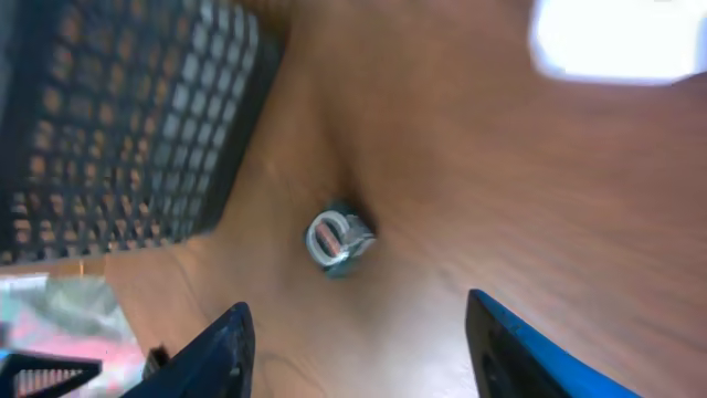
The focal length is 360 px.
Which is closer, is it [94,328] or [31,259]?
[31,259]

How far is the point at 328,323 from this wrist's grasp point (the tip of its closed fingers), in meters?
0.317

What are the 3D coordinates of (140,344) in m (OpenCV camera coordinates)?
(-0.410, 0.287, 0.695)

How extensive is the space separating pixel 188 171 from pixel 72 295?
2.214 ft

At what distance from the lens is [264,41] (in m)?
0.474

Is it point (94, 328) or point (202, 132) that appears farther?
point (94, 328)

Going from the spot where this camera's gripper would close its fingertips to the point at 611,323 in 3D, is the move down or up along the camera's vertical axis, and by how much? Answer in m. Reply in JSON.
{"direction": "down", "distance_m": 0.049}

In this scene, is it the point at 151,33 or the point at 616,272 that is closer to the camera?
the point at 616,272

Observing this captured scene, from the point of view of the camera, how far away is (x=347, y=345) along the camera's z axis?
374 mm

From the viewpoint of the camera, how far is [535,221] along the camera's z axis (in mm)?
272

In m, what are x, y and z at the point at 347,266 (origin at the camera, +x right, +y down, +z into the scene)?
(-0.003, 0.072, 0.371)

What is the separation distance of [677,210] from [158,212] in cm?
51.8

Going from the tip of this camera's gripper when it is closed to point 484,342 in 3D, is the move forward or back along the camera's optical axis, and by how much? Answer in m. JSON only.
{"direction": "back", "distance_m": 0.020}

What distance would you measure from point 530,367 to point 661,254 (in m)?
0.231

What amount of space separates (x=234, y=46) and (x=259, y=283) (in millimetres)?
303

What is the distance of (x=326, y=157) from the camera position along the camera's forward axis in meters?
0.421

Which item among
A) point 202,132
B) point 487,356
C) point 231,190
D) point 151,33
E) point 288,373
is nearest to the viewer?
point 487,356

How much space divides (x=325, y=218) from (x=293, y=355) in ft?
0.577

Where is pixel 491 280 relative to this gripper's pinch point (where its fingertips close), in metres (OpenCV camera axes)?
(0.114, 0.032, 0.194)

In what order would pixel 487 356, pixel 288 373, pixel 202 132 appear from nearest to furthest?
pixel 487 356
pixel 288 373
pixel 202 132

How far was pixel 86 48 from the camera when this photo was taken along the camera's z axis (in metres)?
0.326

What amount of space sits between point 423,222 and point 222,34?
320mm

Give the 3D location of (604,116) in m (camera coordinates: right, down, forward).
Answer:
(0.179, -0.057, 0.250)

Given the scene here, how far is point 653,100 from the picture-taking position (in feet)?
0.768

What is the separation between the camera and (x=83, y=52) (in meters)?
0.325

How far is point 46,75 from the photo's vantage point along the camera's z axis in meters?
0.313

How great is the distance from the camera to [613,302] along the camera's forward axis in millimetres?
237
